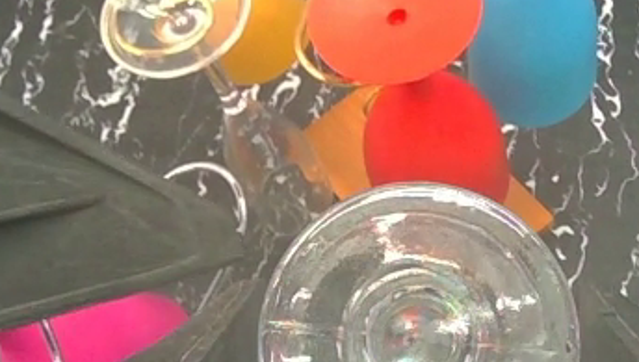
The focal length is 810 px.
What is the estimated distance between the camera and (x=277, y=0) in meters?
0.54

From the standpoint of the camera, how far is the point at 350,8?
353 mm

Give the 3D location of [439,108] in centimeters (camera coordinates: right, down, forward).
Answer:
(6.0, -3.6, 39.6)

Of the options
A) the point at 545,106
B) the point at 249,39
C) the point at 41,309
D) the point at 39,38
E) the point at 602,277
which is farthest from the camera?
the point at 39,38

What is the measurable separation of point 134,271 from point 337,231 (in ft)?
0.24

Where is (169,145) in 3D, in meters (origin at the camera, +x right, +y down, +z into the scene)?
(-0.136, -0.033, 0.781)

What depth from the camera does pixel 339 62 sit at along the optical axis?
34.0 cm

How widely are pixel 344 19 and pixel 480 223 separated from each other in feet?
0.74

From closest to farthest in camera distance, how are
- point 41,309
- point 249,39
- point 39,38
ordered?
point 41,309 → point 249,39 → point 39,38

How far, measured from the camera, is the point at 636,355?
0.10 m

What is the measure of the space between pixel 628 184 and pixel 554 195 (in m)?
0.06

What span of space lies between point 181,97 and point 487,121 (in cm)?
44.6

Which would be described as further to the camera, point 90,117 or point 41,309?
point 90,117

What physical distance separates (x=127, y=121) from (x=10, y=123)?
2.051ft

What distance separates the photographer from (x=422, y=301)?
14.0 centimetres

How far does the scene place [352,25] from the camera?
13.77 inches

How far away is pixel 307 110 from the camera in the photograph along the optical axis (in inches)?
29.77

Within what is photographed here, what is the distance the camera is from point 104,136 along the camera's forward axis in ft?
2.64

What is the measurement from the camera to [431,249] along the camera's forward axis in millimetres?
141

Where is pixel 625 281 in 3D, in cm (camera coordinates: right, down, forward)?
(24.1, 7.9, 60.7)
